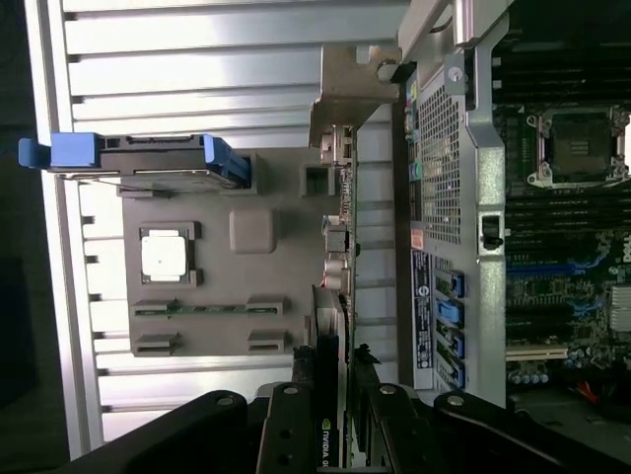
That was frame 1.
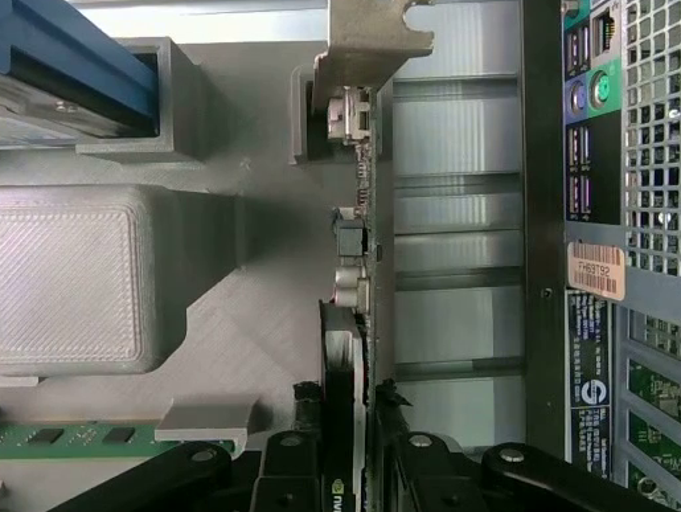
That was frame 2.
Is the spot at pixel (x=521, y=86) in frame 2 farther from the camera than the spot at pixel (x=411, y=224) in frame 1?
no
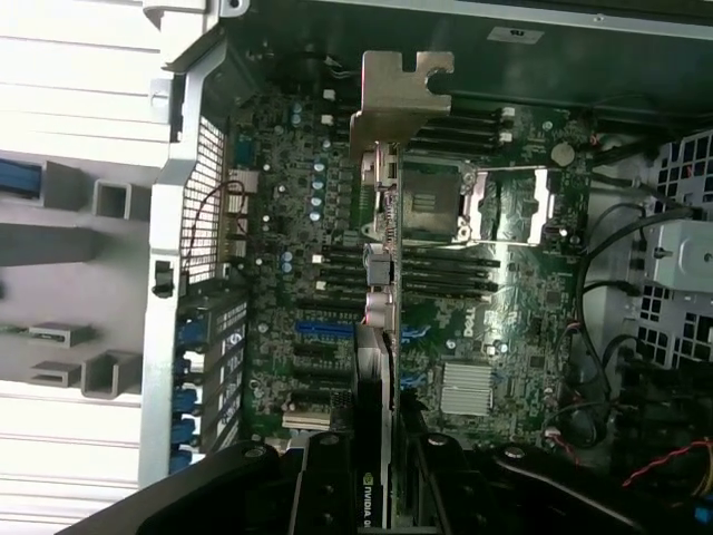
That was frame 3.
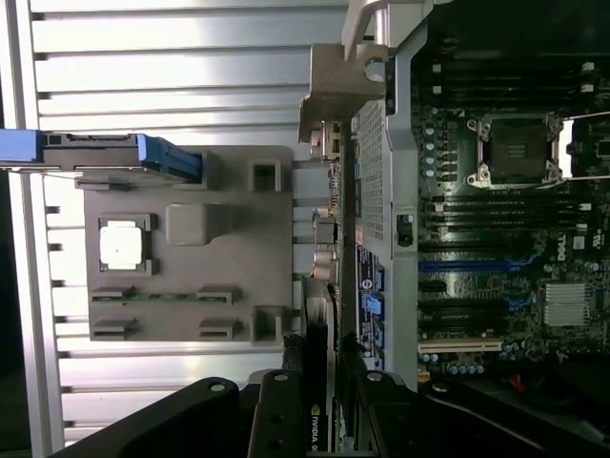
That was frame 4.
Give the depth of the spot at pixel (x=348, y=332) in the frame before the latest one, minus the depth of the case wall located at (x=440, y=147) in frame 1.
0.094 m
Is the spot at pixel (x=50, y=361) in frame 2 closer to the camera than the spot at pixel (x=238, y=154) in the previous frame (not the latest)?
yes
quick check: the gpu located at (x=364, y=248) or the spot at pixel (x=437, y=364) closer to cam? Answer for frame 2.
the gpu located at (x=364, y=248)
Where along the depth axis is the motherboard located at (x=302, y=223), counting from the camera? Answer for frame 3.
0.377 m
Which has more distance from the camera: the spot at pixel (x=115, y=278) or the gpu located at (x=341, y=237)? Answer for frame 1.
the spot at pixel (x=115, y=278)
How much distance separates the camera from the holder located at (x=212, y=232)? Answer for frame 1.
0.388 m
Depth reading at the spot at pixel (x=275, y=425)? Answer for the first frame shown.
0.089 m
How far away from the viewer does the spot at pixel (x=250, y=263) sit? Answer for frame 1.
0.391 m
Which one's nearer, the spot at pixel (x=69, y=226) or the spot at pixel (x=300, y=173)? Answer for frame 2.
the spot at pixel (x=69, y=226)
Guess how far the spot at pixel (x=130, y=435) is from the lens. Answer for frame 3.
0.406 m
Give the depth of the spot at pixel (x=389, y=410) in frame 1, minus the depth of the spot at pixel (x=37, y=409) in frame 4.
-0.318 m
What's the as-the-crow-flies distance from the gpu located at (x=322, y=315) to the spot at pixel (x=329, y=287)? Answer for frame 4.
0.015 m
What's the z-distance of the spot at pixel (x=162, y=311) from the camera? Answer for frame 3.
0.231 m
